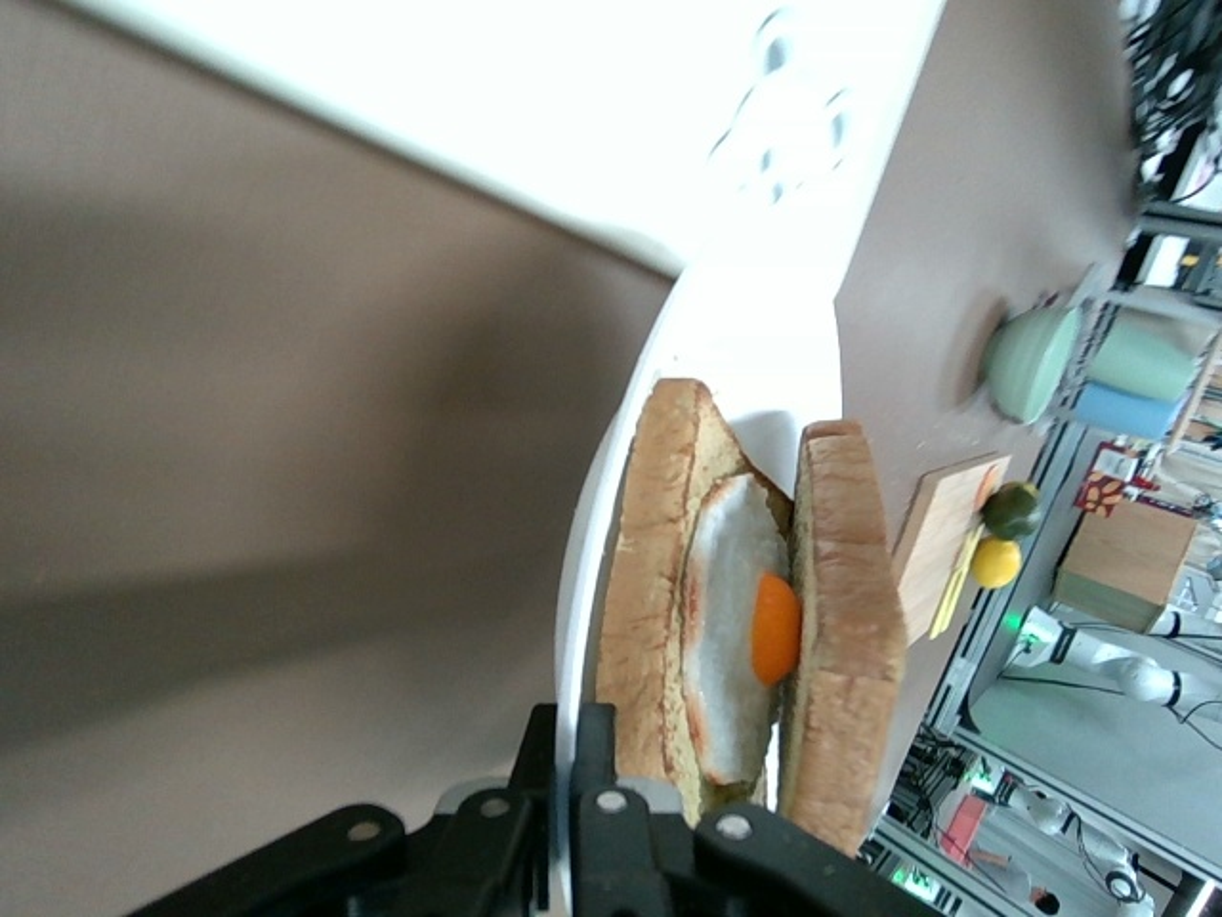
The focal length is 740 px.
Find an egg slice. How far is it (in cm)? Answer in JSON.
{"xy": [736, 543], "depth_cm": 19.1}
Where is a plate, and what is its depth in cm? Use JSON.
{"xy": [745, 325], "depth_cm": 22.3}
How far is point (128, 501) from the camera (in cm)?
17.4
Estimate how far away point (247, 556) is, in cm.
20.3
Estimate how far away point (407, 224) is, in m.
0.20
